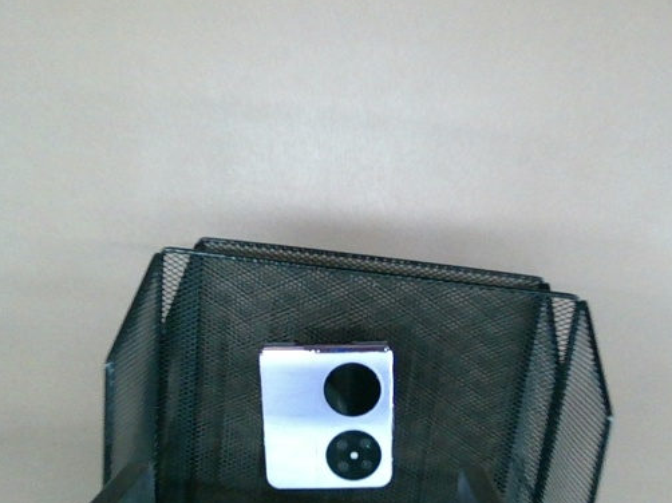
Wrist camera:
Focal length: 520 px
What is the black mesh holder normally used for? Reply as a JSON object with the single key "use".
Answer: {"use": "holding and organising papers or other desk items"}
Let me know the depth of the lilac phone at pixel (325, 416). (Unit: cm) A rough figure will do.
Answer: approximately 29cm
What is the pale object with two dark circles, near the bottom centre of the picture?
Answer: A folded flip phone
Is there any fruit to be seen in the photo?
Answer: No, there isn't any.
